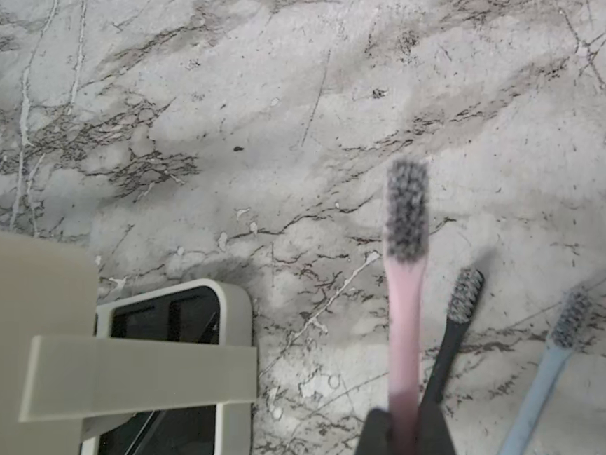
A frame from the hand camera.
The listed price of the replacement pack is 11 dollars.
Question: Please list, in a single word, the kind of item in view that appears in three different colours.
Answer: Toothbrushes

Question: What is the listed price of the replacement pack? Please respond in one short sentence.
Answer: The listed price is 11 dollars.

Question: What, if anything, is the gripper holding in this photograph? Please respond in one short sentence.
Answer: The gripper is holding a pink toothbrush.

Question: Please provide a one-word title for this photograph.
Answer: Toothbrushes

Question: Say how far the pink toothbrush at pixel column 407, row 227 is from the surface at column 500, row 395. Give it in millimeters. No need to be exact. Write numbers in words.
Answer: One hundred sixteen millimetres.

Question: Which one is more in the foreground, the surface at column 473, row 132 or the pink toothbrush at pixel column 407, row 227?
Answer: The pink toothbrush at pixel column 407, row 227.

